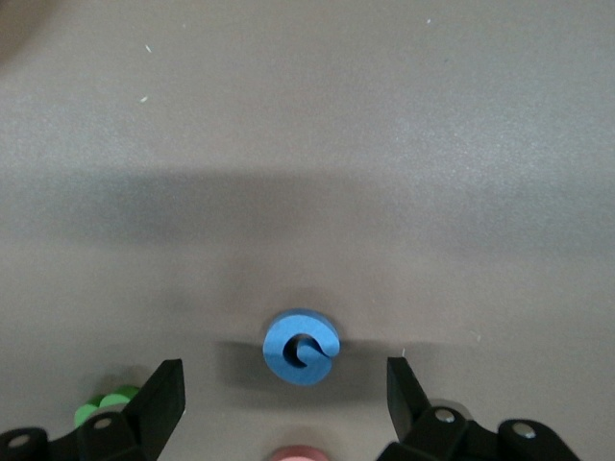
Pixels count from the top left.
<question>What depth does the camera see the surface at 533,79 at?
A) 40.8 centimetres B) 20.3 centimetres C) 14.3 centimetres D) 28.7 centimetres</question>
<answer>C)</answer>
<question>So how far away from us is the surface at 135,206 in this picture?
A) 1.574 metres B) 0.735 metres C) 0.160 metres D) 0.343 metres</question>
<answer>C)</answer>
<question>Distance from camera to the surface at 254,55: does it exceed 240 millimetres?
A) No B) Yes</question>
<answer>A)</answer>
